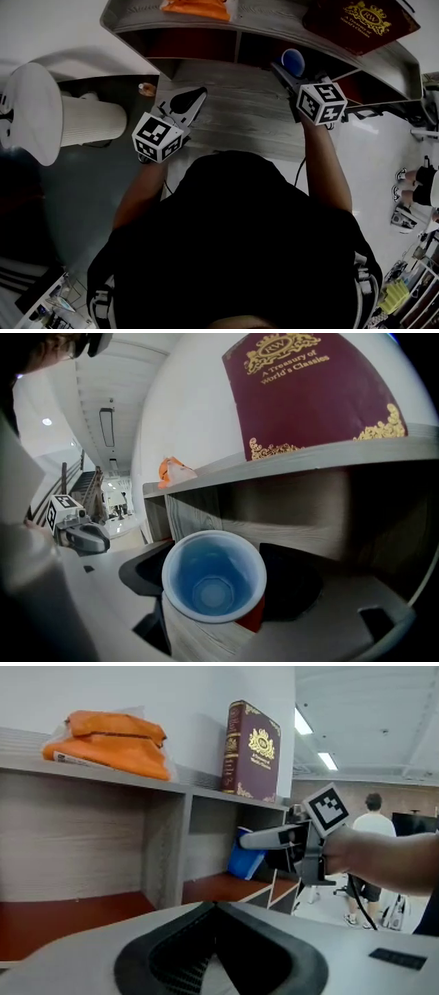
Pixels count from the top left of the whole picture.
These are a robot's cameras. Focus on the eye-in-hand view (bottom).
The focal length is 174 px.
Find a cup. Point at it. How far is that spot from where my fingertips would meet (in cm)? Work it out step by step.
Where the fingertips would meet: at (224, 896), depth ≈ 11.0 cm
Cup: at (245, 861), depth ≈ 28.4 cm
Forward = object depth − fingertip depth = 28.4 − 11.0 = 17.4 cm
Right of the fingertips ≈ 4.7 cm
Down from the fingertips ≈ 2.3 cm
Total distance = √(forward² + right² + down²) = √(17.4² + 4.7² + 2.3²) = 18.2 cm
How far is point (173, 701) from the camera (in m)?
0.33
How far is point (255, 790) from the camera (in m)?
0.40
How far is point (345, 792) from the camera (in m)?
4.30
